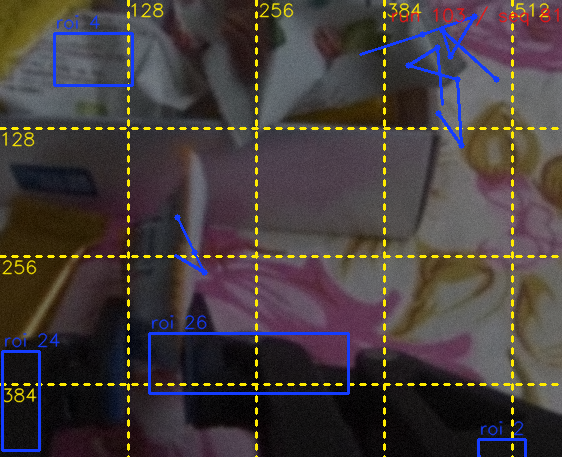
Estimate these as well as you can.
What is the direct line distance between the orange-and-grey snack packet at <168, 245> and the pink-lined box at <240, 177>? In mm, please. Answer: Around 74 mm.
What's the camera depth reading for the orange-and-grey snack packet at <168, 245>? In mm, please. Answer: 118 mm or so.
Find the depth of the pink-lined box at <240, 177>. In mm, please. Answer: I'd say 189 mm.
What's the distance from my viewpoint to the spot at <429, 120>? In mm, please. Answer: It's roughly 175 mm from the lens.
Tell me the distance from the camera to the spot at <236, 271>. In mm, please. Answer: I'd say 197 mm.
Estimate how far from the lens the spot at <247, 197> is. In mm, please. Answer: Roughly 195 mm.
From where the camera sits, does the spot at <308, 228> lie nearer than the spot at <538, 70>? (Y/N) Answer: Y
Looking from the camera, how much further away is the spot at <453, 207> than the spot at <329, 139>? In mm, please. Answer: 40 mm, approximately.
